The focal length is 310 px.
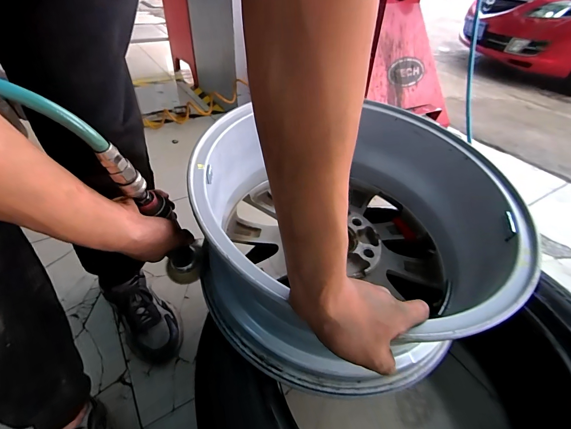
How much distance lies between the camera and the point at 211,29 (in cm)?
164.4

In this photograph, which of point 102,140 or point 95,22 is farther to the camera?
point 95,22

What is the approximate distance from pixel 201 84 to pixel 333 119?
1.895m

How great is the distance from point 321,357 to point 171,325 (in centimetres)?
39.3

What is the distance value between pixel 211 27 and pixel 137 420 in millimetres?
1740

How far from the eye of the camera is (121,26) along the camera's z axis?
0.349 m

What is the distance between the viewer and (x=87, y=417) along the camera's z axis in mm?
455

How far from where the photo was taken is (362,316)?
0.250m

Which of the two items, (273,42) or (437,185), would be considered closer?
(273,42)

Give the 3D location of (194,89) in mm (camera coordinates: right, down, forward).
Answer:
(-561, -769, 1915)

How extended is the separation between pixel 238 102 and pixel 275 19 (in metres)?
1.386

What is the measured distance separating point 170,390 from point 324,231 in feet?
1.823

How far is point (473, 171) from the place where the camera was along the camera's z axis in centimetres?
50.3

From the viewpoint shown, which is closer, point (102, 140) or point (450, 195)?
point (102, 140)

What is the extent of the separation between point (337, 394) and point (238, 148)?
0.414 meters

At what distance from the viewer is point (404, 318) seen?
0.885 feet

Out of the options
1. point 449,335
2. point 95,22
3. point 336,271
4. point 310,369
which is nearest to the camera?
point 336,271

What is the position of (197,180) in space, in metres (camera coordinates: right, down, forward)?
(-0.112, -0.043, 0.394)

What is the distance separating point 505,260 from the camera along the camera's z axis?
1.289 ft

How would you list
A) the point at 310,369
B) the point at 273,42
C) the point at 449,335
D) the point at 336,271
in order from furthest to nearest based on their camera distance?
the point at 310,369
the point at 449,335
the point at 336,271
the point at 273,42

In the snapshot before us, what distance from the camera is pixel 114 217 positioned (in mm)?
306

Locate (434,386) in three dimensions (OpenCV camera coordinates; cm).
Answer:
(31.0, 35.9, 64.8)

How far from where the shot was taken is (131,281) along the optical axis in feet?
2.161
